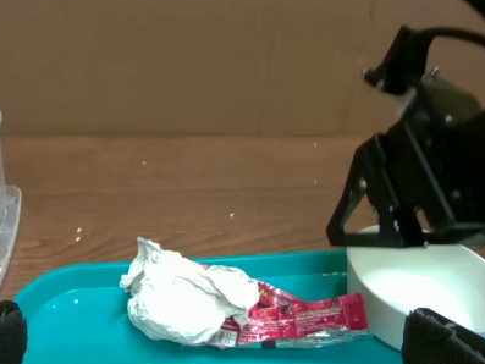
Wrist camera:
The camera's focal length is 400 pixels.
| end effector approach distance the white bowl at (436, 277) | 7 inches. |
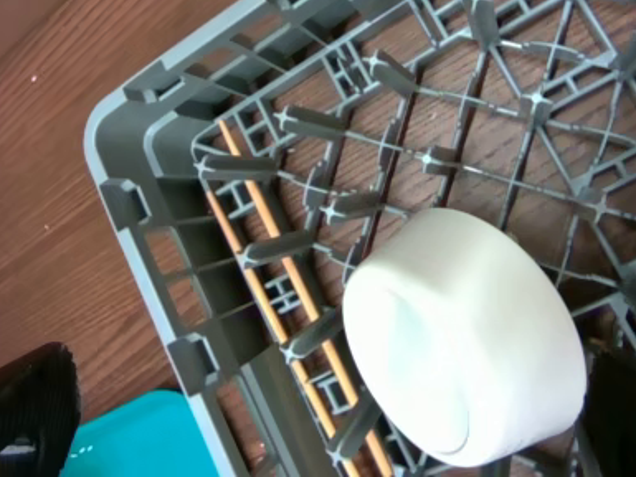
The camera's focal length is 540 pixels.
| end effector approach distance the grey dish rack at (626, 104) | 8 inches. |
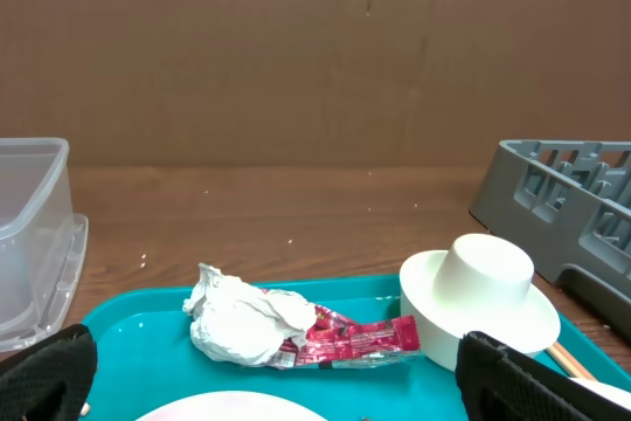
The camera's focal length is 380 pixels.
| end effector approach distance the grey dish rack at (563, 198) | 12 inches. |
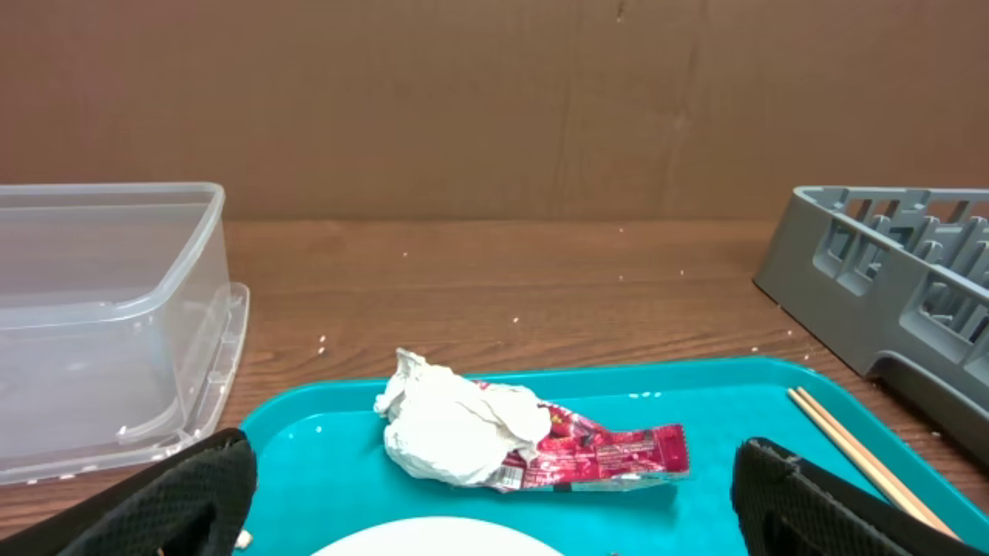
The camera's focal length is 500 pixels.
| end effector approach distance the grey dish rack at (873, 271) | 12 inches. |
